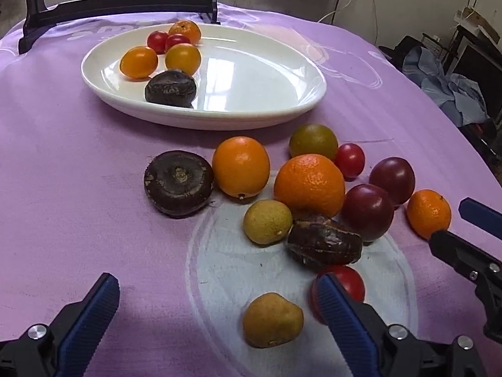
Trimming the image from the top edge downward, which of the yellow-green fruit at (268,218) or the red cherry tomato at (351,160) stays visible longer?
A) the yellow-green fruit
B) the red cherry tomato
A) the yellow-green fruit
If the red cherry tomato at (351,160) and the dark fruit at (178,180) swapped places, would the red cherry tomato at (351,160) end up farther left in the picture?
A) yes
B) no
A) yes
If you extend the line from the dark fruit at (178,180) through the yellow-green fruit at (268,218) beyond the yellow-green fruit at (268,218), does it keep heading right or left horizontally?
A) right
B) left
A) right
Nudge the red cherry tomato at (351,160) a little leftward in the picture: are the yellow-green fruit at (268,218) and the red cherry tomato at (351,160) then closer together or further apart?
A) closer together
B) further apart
A) closer together
